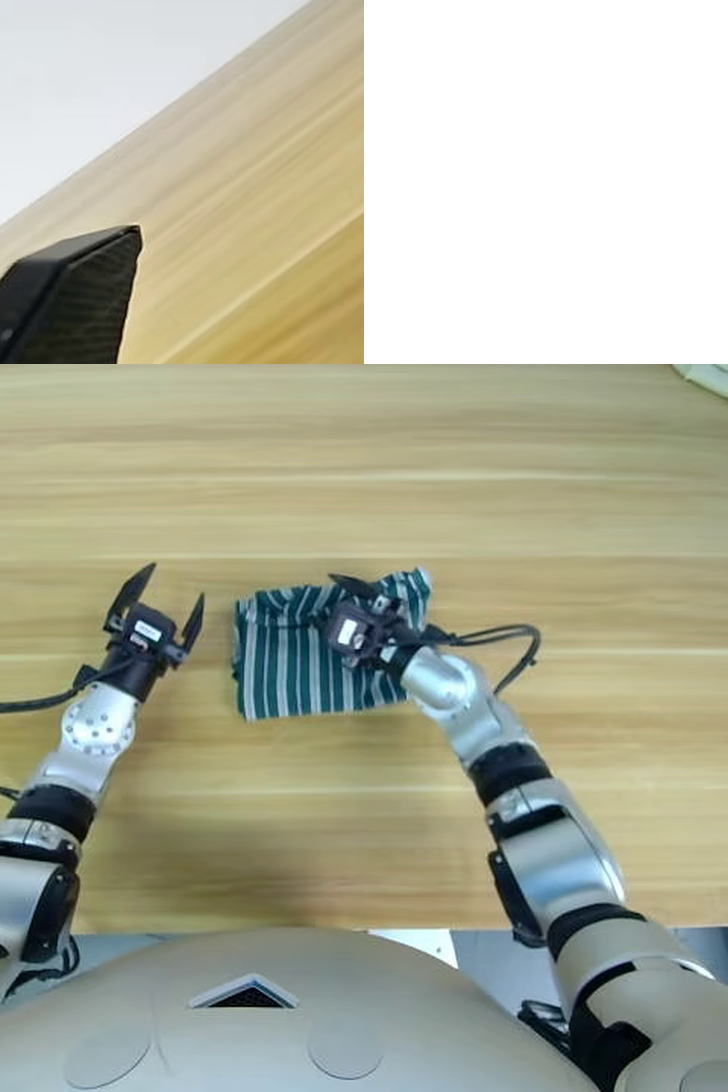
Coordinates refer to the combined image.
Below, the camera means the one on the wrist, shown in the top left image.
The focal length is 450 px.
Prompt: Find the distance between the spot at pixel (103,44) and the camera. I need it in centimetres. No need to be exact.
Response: 57 centimetres

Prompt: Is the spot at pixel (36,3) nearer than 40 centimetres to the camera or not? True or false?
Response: False

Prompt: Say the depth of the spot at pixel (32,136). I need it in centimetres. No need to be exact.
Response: 60 centimetres

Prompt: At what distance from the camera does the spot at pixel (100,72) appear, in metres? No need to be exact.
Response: 0.58 metres

